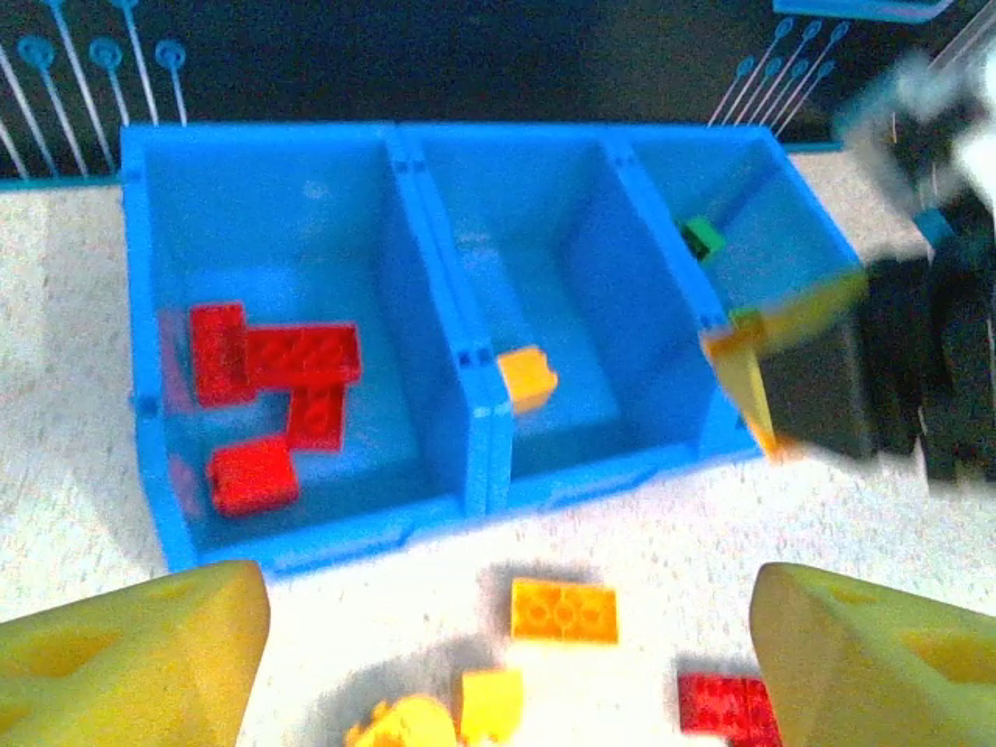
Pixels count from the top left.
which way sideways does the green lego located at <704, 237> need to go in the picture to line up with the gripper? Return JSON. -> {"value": "left"}
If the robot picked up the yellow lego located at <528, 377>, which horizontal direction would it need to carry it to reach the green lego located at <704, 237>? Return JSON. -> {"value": "right"}
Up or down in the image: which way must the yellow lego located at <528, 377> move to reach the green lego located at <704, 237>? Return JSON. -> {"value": "up"}
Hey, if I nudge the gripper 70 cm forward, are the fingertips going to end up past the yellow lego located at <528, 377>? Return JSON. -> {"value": true}
